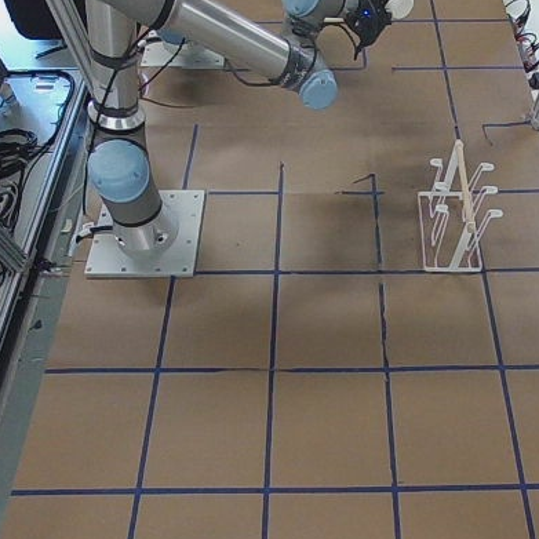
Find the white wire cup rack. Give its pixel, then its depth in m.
(452, 226), 1.232 m
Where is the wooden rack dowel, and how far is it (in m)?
(469, 217), 1.021 m
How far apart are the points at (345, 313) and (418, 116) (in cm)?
66.8
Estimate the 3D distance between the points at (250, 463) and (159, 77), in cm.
113.3
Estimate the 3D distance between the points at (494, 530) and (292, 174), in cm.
93.1
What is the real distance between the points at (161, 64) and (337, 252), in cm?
84.8
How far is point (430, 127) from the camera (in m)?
1.41
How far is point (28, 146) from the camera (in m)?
2.28
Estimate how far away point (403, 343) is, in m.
1.09
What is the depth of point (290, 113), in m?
1.44
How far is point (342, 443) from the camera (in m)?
0.99
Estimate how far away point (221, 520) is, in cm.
92.1
